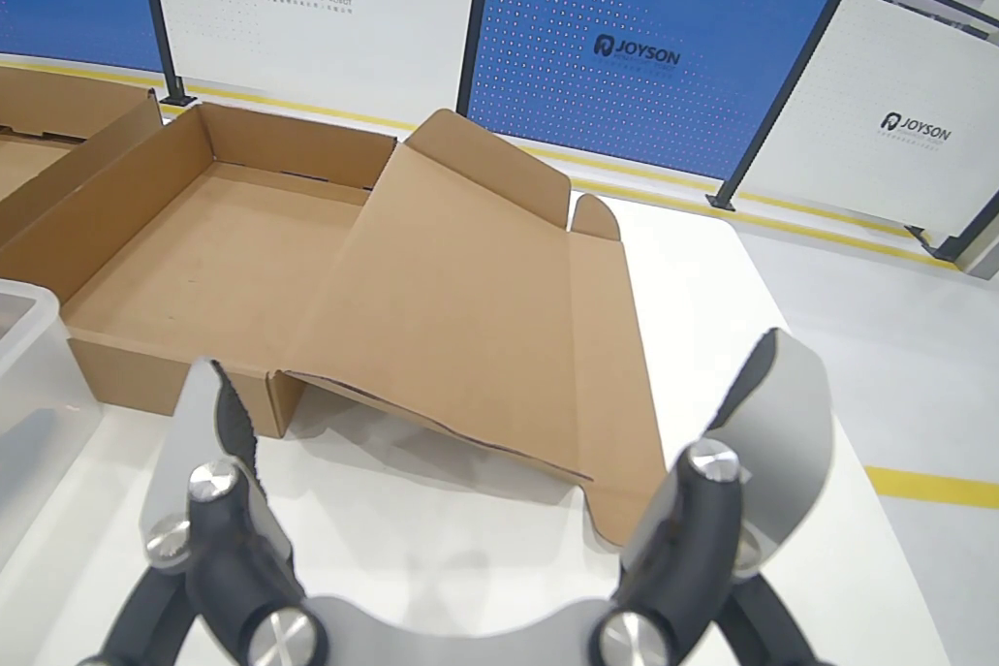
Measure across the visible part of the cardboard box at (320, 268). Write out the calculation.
True span: about 48.2 cm
Edges: (66, 197), (643, 358)
Apparent span = sqrt((643 - 66)^2 + (358 - 197)^2) = 599 px
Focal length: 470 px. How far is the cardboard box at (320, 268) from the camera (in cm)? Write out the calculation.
Distance from the camera = focal length * true span / apparent span = 470 * 48.2 / 599 = 37.8 cm
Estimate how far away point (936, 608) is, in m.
1.121
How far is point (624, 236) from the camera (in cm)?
54.2
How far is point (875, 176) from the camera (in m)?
2.333
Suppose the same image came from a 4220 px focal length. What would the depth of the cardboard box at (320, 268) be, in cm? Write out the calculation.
Distance from the camera = focal length * true span / apparent span = 4220 * 48.2 / 599 = 339.6 cm
